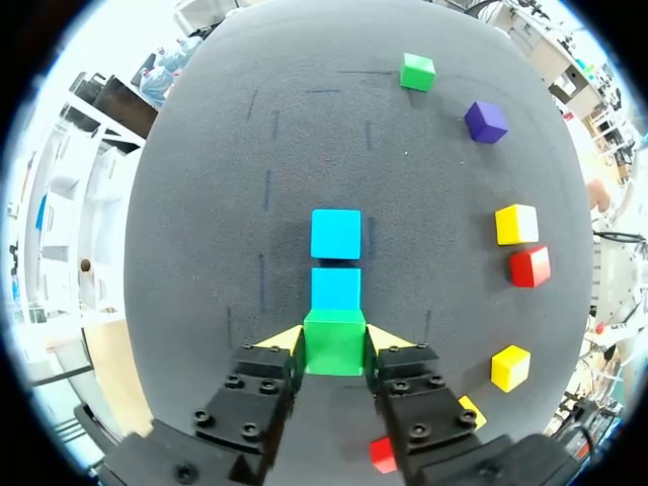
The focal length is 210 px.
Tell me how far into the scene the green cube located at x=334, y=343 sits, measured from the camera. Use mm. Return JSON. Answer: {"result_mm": 98}
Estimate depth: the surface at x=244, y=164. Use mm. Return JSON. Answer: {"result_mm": 170}
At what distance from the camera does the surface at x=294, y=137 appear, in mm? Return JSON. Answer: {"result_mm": 168}
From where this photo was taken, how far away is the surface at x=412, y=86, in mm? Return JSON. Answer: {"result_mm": 161}
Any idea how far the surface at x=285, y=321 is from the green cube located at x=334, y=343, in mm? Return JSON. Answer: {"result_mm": 71}
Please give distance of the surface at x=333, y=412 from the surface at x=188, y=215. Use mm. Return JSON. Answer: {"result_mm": 227}
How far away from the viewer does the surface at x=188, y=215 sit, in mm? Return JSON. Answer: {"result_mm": 170}
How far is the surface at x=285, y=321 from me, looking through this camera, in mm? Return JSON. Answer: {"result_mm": 157}
